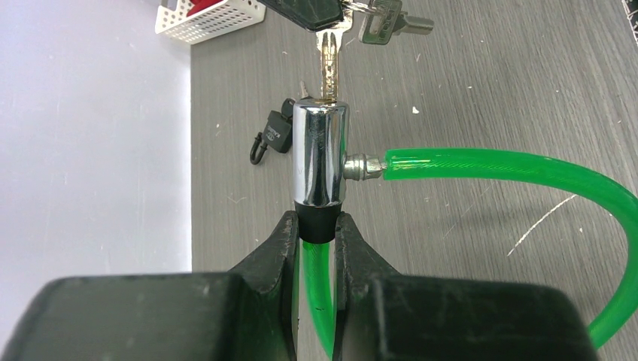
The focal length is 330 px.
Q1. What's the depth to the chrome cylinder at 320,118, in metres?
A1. 0.12 metres

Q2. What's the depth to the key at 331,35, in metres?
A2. 0.12 metres

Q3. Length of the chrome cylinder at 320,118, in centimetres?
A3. 4 centimetres

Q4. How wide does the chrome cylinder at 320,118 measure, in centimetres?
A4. 2 centimetres

